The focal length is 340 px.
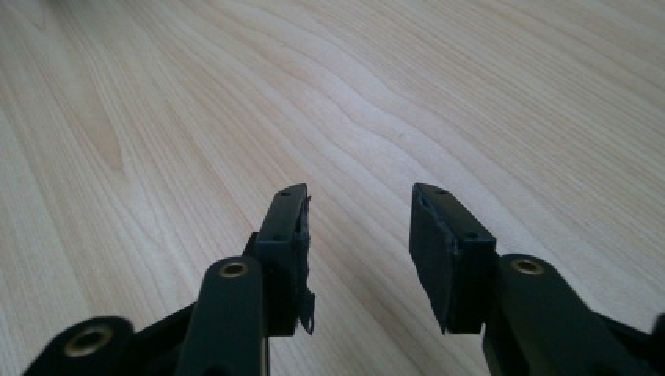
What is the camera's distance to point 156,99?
0.19m

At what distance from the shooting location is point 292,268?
0.07 meters

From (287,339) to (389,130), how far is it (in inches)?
4.09

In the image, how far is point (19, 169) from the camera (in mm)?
182

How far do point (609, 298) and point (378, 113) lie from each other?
4.78 inches

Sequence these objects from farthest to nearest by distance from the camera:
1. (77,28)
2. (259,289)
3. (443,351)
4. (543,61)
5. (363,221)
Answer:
(77,28), (543,61), (363,221), (443,351), (259,289)

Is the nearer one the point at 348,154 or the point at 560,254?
the point at 560,254

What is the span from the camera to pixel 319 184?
0.16m

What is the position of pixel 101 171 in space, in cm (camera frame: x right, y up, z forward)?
(-11.9, 0.8, 17.5)

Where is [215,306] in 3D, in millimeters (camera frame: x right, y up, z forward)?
(-20, -20, 58)

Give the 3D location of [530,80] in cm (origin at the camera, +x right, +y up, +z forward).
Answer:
(10.0, 5.4, 17.1)

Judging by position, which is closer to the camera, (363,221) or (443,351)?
(443,351)

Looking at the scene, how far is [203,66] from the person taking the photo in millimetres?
199

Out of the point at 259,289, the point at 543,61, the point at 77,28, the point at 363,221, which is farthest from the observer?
the point at 77,28

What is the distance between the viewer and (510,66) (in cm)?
17.6

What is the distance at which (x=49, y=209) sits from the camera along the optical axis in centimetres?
16.9

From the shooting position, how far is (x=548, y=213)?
142 mm

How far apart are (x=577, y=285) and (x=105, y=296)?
193 millimetres

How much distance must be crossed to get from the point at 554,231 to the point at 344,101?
0.369 ft

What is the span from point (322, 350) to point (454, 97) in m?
0.13

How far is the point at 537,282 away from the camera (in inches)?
2.48

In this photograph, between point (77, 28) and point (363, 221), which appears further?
point (77, 28)

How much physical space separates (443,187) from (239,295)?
0.374 feet
